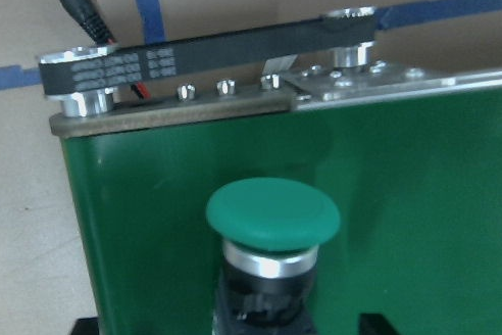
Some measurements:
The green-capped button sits 14.6cm from the camera.
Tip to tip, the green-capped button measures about 4.2cm.
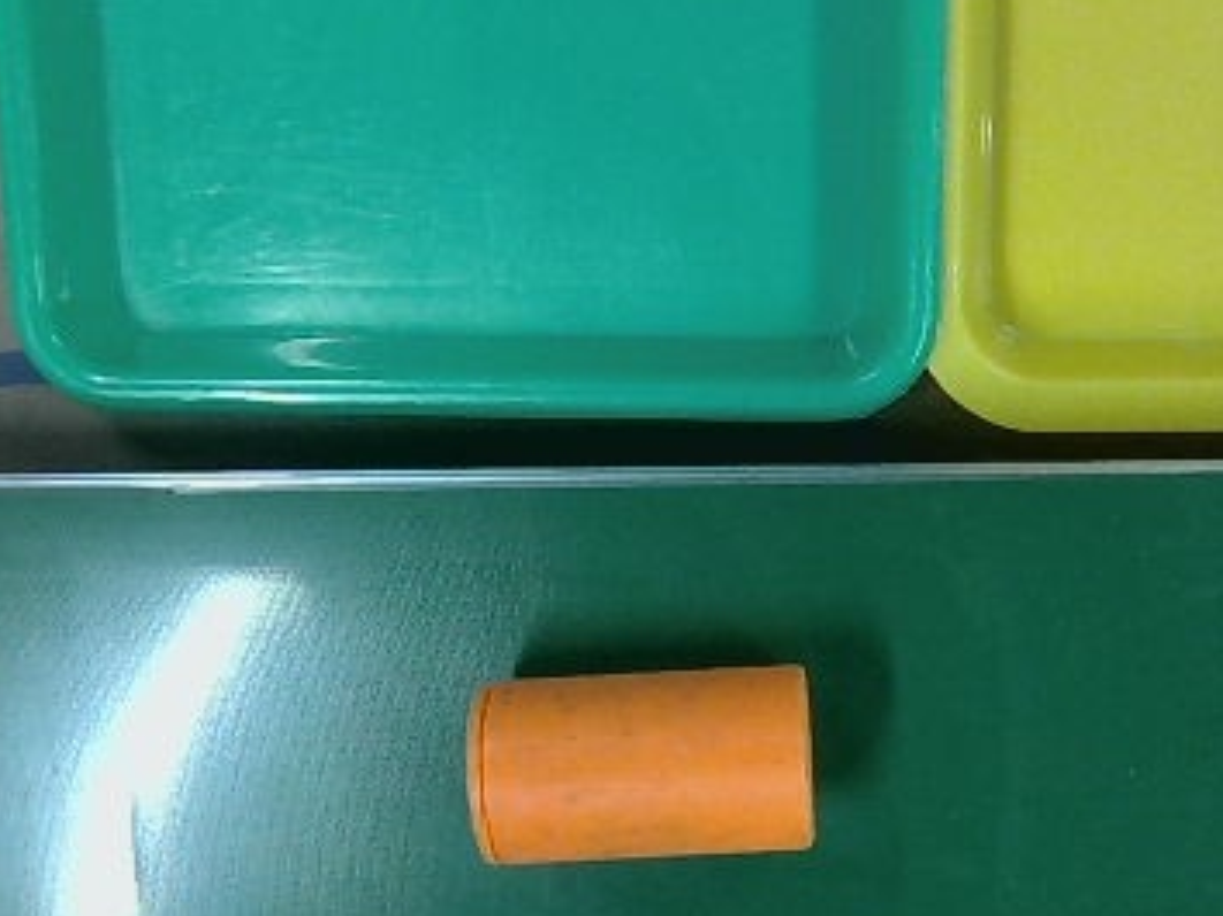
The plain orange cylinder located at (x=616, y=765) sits 38.6cm from the camera.
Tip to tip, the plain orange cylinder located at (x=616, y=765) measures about 8.2cm.
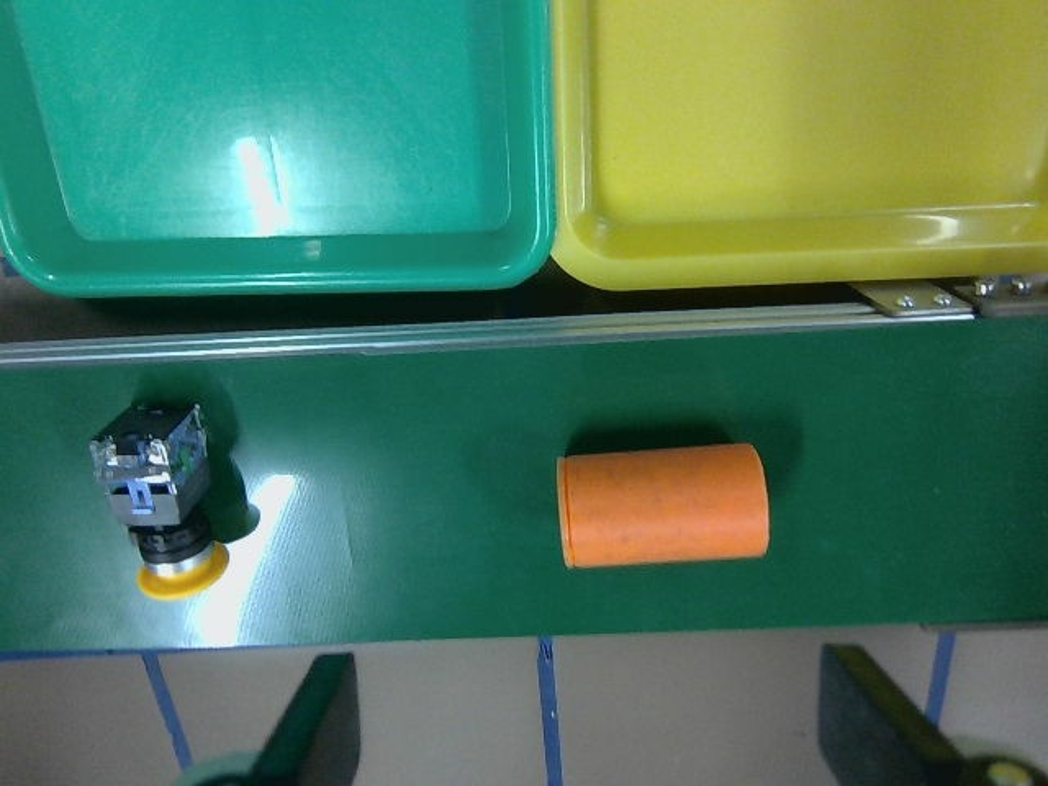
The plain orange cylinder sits 30.3cm from the camera.
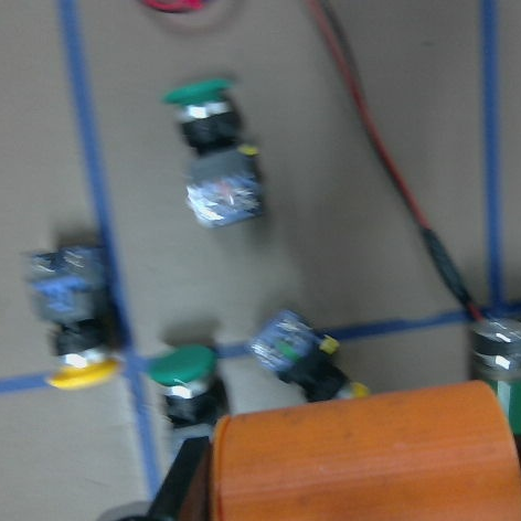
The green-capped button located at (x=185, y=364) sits 29.6cm from the camera.
